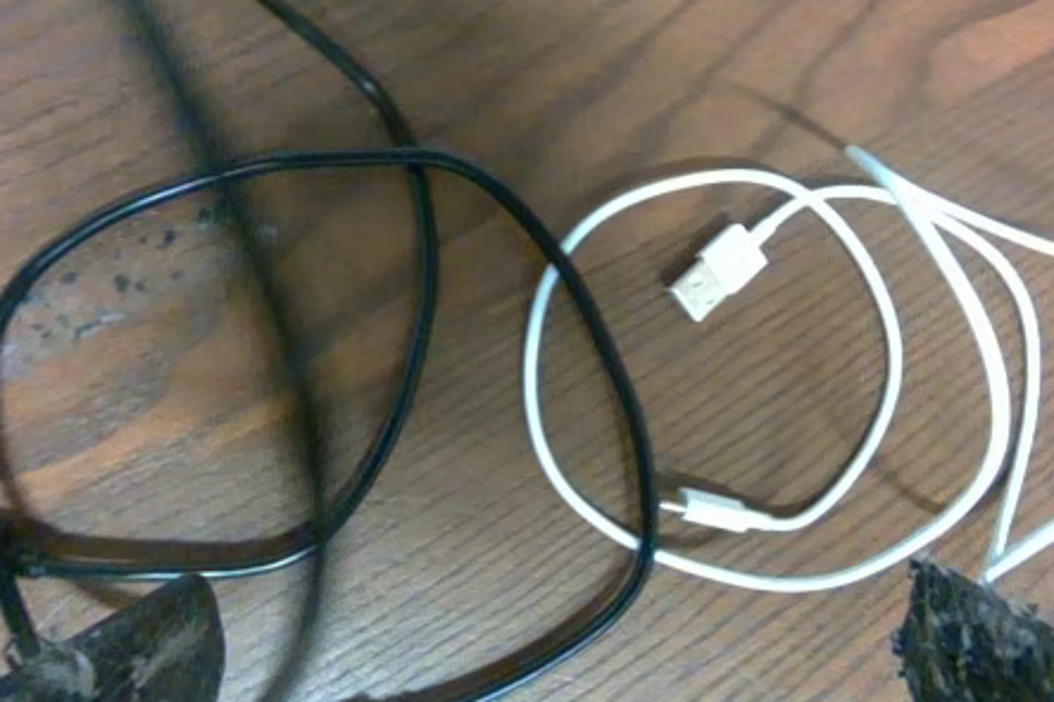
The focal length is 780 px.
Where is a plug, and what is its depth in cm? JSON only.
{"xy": [731, 262], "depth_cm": 20.3}
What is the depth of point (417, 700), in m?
0.185
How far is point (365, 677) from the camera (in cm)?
18.4
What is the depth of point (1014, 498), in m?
0.216
